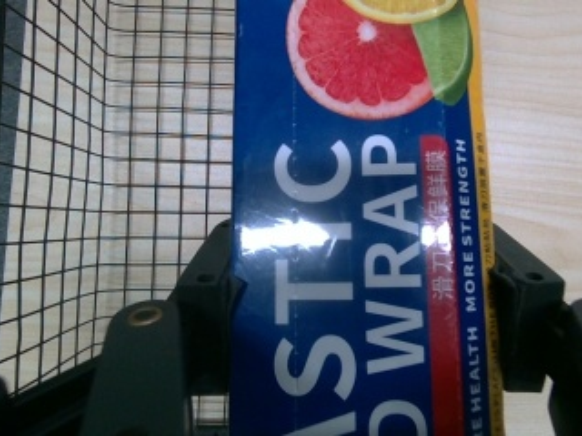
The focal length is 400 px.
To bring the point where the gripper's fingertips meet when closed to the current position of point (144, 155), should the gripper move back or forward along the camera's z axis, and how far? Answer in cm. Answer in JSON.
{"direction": "forward", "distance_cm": 8.9}

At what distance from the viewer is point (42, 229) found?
0.652ft

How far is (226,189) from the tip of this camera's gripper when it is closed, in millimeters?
104

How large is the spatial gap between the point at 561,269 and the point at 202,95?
0.690 feet

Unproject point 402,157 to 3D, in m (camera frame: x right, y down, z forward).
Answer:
(0.022, -0.012, 0.078)

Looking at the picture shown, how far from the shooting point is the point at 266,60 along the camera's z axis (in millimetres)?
82

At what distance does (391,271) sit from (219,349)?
0.035 meters

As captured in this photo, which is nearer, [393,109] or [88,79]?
[393,109]

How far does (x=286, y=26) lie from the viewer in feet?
0.272

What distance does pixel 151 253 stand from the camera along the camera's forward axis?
20.1 centimetres

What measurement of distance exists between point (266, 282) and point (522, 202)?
0.600 feet

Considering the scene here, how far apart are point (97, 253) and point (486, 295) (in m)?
0.182

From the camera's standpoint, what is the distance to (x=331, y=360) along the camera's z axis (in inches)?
2.85

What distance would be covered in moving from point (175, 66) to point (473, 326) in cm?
18.7

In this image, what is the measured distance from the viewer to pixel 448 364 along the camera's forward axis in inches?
2.81

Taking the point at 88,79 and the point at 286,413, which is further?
the point at 88,79

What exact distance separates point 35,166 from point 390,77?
191 millimetres

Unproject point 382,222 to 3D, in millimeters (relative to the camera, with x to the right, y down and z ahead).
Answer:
(18, 1, 76)

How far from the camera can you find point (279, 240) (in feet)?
0.252

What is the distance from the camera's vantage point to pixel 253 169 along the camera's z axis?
0.260ft

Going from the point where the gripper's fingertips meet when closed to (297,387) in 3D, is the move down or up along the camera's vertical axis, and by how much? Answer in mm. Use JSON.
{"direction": "down", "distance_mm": 24}

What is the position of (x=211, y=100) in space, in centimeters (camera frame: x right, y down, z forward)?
(-4.0, -5.9, 20.3)

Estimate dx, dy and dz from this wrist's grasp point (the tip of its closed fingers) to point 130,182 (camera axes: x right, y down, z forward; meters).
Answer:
(-0.096, -0.025, 0.089)

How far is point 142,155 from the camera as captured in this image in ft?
0.662

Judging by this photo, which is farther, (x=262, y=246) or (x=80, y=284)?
(x=80, y=284)
